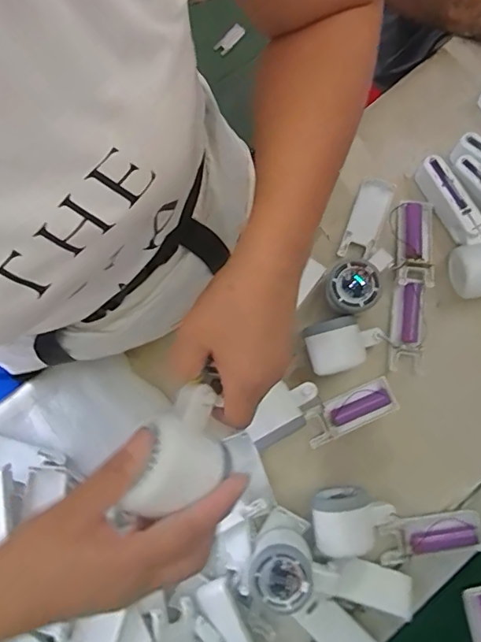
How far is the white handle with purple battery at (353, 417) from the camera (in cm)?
52.4
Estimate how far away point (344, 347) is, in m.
0.503
